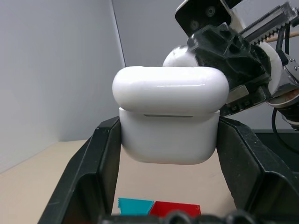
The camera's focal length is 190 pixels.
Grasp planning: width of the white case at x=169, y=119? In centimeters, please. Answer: 4.8 cm
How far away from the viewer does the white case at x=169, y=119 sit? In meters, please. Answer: 0.087 m
